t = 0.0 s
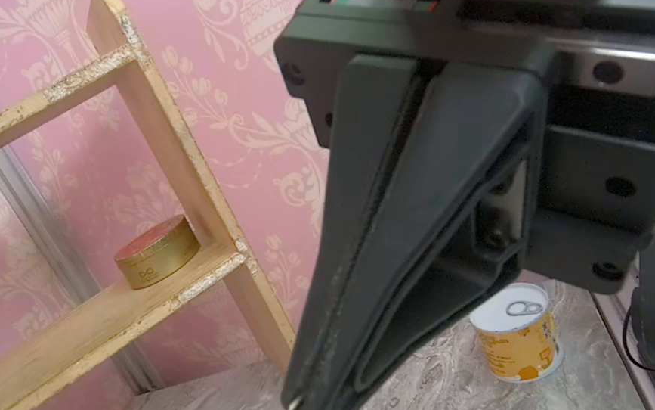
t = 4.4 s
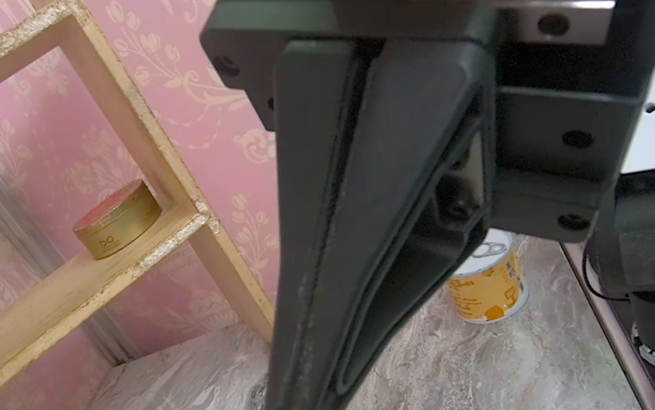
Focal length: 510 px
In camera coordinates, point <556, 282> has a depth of 20.6 inches.
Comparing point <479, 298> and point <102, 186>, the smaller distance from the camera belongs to point <479, 298>.
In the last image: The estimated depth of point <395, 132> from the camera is 4.1 inches.
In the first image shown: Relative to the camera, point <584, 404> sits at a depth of 17.9 inches.
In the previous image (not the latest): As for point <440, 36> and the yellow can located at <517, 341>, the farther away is the yellow can located at <517, 341>.
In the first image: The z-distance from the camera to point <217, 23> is 26.2 inches.
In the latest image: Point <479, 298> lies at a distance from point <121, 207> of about 15.4 inches.
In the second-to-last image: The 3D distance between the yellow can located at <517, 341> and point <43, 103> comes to 18.9 inches.
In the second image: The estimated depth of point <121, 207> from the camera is 21.8 inches.
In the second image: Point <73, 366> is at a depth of 31.2 inches.
